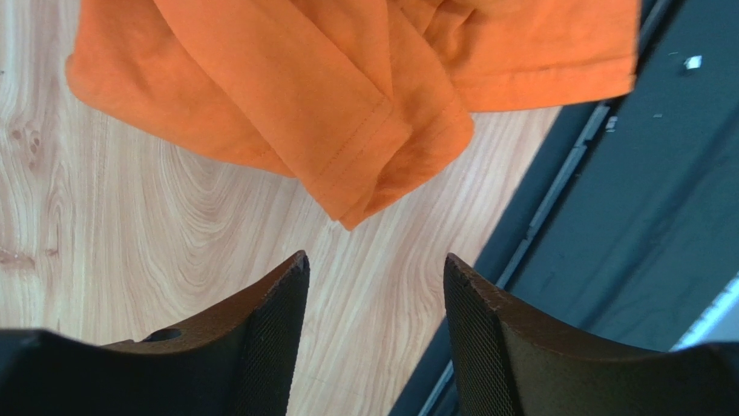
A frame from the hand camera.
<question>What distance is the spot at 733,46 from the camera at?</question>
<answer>18.2 cm</answer>
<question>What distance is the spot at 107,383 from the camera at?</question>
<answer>4.4 cm</answer>
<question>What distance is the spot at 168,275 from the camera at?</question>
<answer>26.1 cm</answer>
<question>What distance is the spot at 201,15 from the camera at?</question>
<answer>15.5 cm</answer>
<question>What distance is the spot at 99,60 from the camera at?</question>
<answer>16.2 cm</answer>
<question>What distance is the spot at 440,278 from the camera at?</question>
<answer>24.9 cm</answer>
